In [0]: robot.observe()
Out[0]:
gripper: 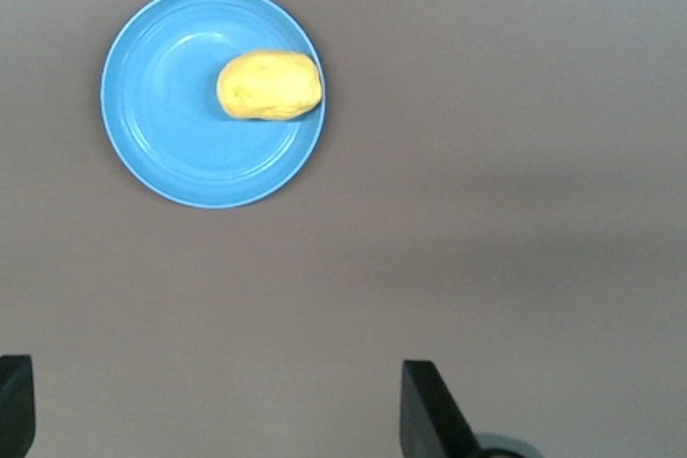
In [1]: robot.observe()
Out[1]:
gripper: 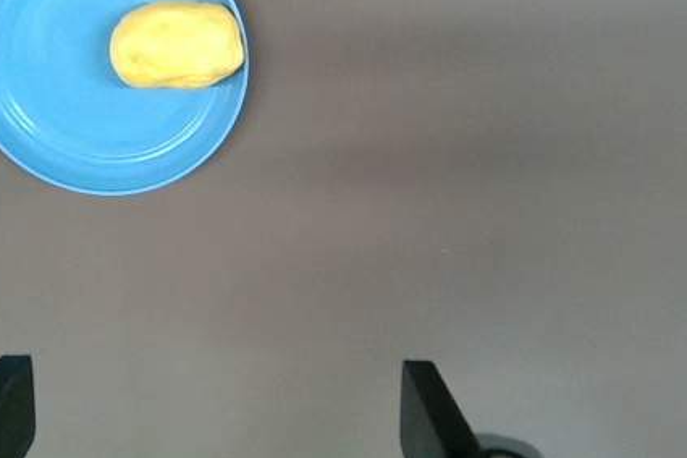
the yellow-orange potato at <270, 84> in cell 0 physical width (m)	0.06
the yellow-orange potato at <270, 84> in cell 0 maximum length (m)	0.09
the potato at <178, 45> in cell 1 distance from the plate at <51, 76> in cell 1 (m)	0.11
